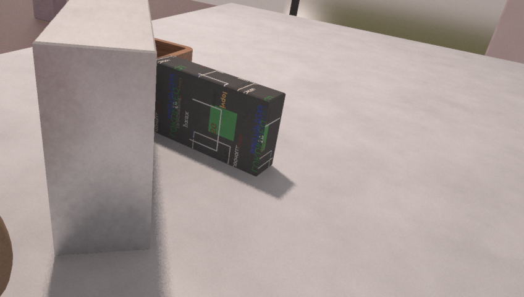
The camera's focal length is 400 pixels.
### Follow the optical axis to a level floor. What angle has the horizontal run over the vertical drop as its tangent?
about 63 deg

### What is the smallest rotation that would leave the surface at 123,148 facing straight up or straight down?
about 90 deg

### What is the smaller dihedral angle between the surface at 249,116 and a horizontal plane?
about 90 deg

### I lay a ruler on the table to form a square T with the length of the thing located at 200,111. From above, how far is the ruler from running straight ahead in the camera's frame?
about 30 deg

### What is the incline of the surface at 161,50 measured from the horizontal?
about 90 deg

